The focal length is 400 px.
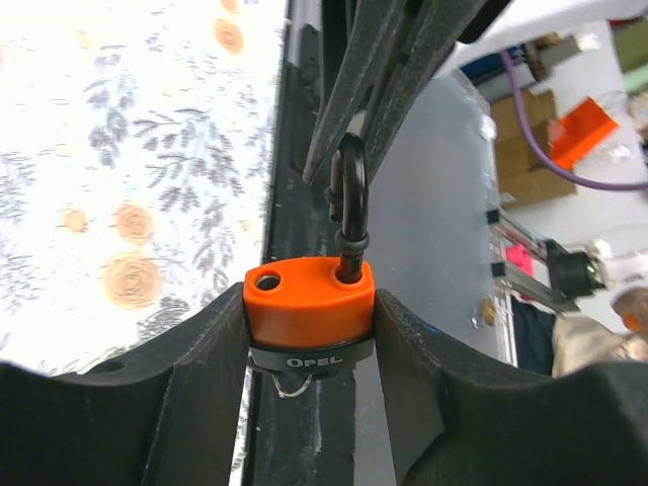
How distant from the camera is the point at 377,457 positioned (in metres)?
0.414

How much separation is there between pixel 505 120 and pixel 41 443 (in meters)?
2.428

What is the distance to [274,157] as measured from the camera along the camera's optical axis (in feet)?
1.313

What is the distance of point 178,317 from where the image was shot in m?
0.294

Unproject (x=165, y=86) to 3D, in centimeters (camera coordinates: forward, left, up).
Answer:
(32.6, 12.5, 13.2)

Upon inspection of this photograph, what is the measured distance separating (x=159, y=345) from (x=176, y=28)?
346mm

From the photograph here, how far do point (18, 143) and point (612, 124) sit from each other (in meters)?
2.100

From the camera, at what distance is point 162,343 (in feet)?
0.291

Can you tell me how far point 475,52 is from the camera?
0.361 m

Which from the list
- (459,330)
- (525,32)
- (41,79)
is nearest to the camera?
(41,79)

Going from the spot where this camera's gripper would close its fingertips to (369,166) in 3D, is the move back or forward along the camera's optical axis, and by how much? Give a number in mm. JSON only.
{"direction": "back", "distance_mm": 37}

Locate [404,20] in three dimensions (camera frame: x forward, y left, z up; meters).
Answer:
(0.097, -0.022, 0.055)

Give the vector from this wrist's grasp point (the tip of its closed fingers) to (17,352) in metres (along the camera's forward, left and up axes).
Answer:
(0.074, 0.168, -0.042)

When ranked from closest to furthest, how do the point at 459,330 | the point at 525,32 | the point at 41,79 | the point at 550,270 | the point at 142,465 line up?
the point at 142,465 < the point at 41,79 < the point at 525,32 < the point at 459,330 < the point at 550,270

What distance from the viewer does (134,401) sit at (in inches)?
2.06

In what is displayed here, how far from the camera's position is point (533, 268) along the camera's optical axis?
886 mm

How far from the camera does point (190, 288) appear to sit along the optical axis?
0.306 metres

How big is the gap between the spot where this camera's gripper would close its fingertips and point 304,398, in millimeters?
244

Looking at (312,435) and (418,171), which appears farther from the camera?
(418,171)

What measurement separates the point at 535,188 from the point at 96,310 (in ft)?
7.060

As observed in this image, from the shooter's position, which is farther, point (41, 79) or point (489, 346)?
point (489, 346)

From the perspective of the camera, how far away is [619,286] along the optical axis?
85.5 cm

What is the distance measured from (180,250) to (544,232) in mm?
2249

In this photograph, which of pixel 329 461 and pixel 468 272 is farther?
pixel 468 272

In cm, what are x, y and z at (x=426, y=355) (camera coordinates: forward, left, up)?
(8.2, -2.3, -2.3)

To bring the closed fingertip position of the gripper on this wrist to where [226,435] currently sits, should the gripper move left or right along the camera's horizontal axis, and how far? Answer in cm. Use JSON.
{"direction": "left", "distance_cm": 2.3}
